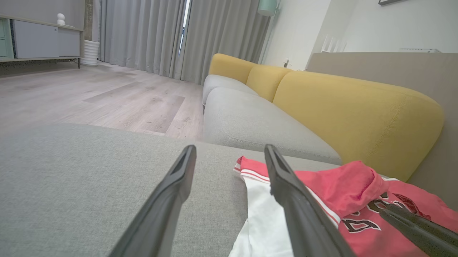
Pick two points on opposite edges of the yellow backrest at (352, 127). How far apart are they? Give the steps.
True size: about 40.0 cm
Edge pixels: (342, 161), (367, 81)
Size in the image = sqrt((367 - 342)^2 + (161 - 81)^2) = 84 px
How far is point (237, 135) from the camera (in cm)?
64.1
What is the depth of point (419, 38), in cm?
101.7
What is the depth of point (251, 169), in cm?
27.7
